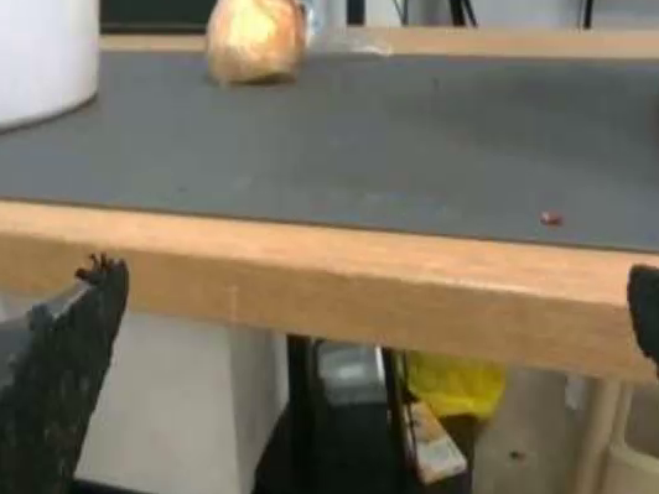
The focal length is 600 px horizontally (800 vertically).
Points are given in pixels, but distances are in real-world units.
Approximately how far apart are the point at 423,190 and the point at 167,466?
1038mm

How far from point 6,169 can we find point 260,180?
0.504 feet

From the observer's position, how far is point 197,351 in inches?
43.74

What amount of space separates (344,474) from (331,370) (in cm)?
20.8

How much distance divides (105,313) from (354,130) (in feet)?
0.937

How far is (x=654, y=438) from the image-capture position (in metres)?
1.277

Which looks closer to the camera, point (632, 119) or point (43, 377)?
point (43, 377)

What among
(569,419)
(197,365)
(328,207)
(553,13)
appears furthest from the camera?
(553,13)

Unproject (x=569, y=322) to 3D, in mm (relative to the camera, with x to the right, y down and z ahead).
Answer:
(87, 21, 218)

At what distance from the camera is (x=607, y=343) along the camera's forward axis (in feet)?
0.708

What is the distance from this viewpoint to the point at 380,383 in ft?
4.546

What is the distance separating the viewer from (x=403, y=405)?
1297mm

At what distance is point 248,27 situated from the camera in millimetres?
481

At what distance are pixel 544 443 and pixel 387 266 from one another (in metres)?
1.293

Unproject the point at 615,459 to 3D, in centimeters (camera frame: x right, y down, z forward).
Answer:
(54.5, 30.5, 113.4)

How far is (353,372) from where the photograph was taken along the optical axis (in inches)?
54.62

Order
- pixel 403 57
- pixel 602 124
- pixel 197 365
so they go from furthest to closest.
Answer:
pixel 197 365 → pixel 403 57 → pixel 602 124

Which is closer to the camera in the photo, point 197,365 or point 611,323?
point 611,323

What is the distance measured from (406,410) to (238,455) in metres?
0.369

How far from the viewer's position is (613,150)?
1.113 feet

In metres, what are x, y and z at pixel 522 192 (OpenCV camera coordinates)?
(0.094, -0.020, 0.294)

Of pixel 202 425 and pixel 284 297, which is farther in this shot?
pixel 202 425

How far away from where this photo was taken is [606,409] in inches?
45.21
